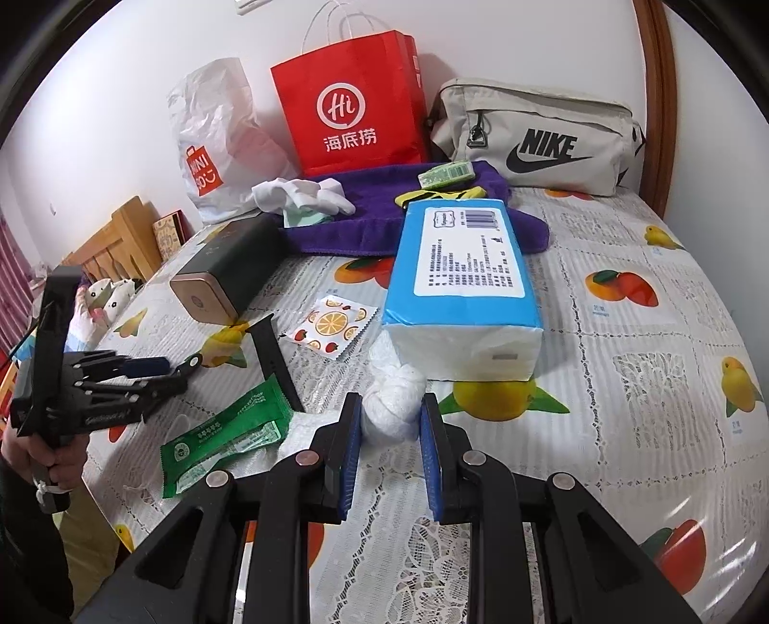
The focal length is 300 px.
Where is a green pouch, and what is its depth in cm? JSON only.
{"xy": [257, 419], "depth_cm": 17.9}
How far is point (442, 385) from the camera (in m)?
0.189
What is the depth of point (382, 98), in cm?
35.9
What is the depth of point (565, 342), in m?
0.193
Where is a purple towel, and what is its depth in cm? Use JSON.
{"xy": [372, 230], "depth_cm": 28.8}
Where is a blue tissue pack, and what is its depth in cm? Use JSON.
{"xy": [460, 317], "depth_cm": 15.1}
